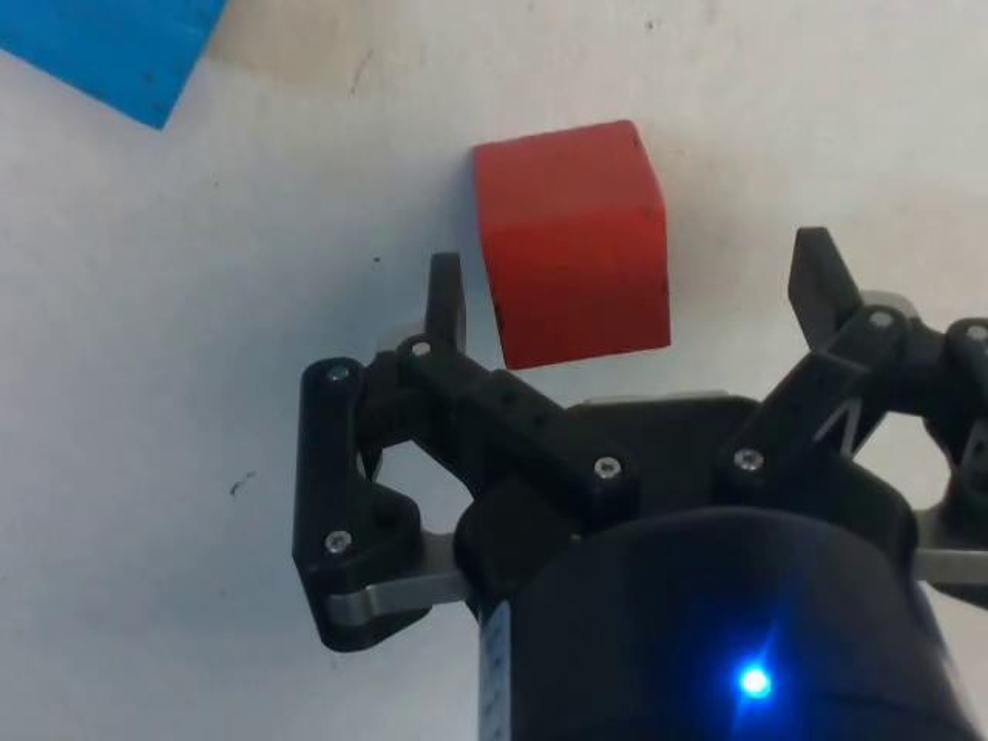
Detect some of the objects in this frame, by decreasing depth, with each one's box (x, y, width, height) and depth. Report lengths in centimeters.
red cube: [474, 120, 196, 249], 24.3 cm
blue object: [0, 0, 225, 128], 21.2 cm

